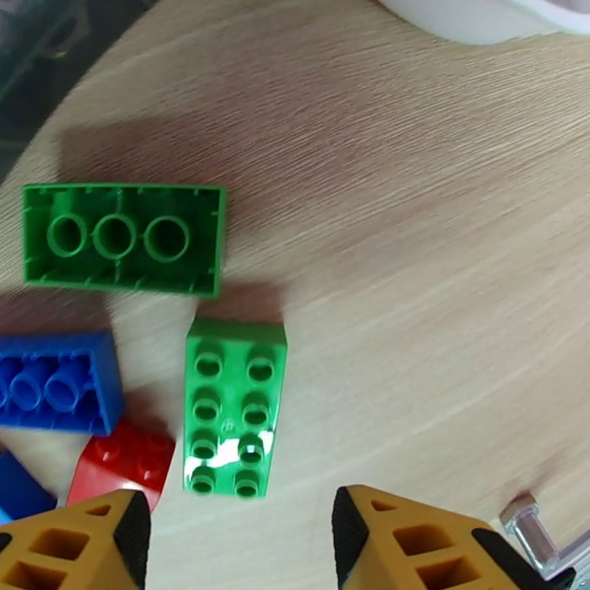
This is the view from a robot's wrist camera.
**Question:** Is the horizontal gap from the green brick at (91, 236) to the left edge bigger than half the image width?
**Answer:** No.

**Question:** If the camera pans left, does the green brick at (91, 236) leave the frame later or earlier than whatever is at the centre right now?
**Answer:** Later.

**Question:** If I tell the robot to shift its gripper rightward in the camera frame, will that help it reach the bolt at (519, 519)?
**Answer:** Yes.

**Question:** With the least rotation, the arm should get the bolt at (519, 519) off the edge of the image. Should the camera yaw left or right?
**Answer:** Left.

